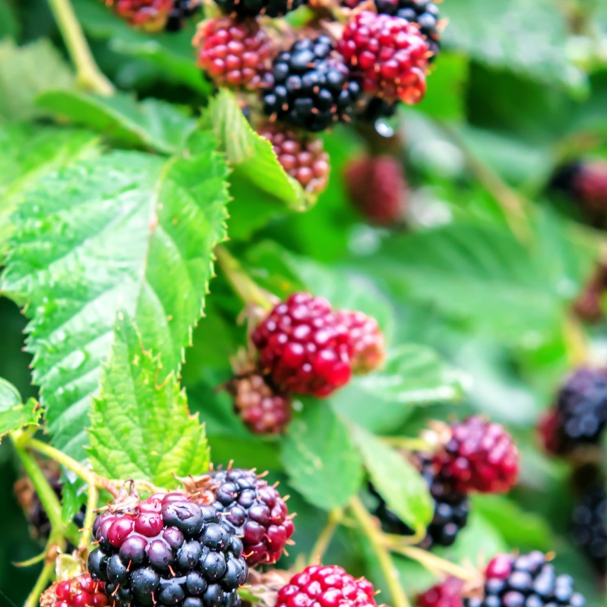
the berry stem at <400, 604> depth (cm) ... 26.2
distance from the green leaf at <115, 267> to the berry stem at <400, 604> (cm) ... 8.0
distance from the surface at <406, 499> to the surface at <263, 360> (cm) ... 3.6
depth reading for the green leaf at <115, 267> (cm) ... 24.1
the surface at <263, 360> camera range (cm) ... 25.5
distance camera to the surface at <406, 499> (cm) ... 26.0
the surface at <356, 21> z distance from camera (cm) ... 24.6
